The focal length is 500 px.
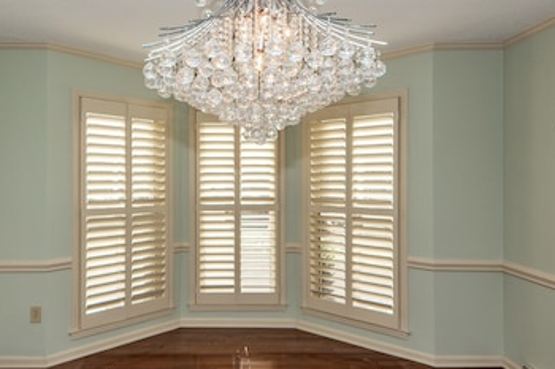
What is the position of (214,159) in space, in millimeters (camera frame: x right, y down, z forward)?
(-575, -226, 4501)

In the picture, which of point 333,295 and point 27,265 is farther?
point 333,295

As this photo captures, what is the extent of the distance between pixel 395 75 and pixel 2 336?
3.54 metres

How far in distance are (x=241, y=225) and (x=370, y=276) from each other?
1197 millimetres

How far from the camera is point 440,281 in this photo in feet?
12.5

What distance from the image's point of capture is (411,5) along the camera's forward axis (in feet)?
9.92

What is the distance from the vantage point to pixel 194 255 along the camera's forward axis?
14.7 ft

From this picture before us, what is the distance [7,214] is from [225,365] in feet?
6.37

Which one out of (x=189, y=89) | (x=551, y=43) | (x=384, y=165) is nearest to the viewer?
(x=189, y=89)

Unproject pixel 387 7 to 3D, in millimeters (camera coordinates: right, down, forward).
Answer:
(632, -1036, 3035)

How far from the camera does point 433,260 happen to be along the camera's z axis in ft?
12.5

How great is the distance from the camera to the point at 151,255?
4227mm

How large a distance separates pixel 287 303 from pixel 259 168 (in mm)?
1249

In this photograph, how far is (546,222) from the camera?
342cm

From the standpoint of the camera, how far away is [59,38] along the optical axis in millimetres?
3431

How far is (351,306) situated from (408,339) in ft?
1.67

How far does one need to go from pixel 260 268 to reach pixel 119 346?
1374mm

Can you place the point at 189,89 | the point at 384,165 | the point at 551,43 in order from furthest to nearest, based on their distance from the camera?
1. the point at 384,165
2. the point at 551,43
3. the point at 189,89

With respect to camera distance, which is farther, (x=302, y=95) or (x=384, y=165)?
(x=384, y=165)

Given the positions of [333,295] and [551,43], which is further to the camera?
[333,295]

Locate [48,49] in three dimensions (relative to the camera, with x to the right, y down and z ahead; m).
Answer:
(-1.66, -0.97, 3.51)

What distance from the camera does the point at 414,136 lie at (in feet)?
12.8

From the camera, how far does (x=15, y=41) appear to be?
3463 mm
